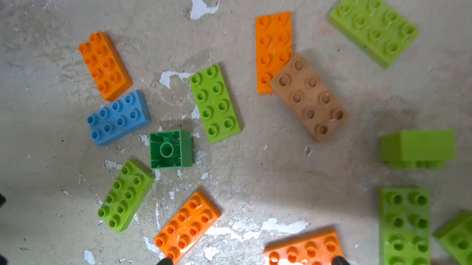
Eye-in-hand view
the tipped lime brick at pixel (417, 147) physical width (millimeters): 25
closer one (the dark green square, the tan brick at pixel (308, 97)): tan brick
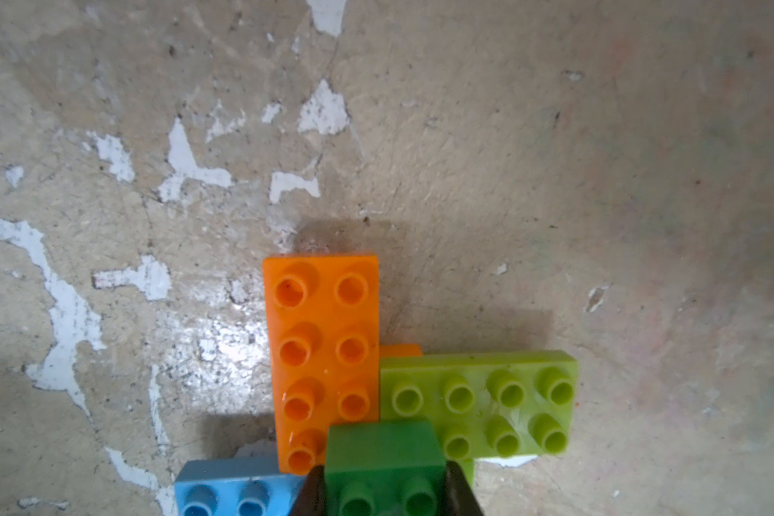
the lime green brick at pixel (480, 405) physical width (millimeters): 31
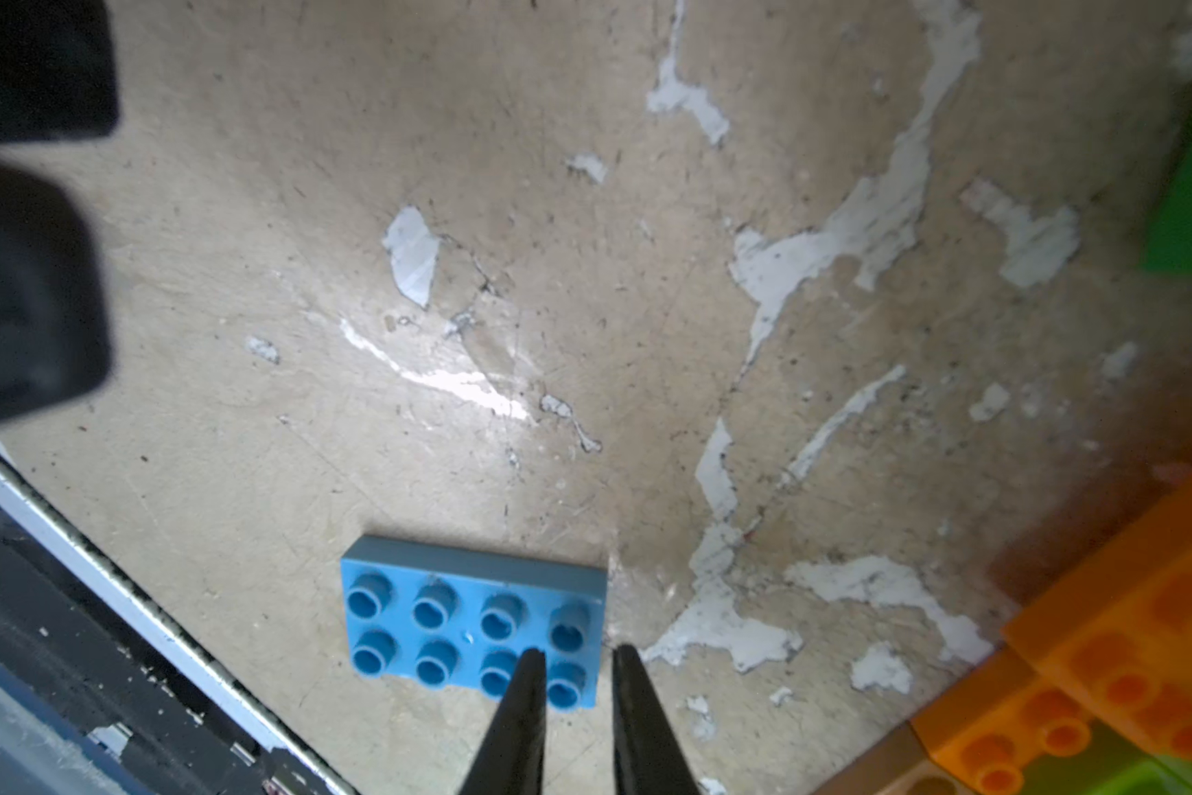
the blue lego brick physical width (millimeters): 33
